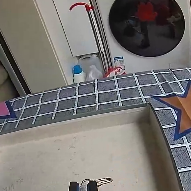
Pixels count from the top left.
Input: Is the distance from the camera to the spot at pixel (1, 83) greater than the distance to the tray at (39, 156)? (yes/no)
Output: Yes
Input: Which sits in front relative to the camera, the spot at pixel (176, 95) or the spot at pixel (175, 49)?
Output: The spot at pixel (176, 95)
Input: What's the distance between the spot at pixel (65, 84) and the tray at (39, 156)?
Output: 85.3 cm
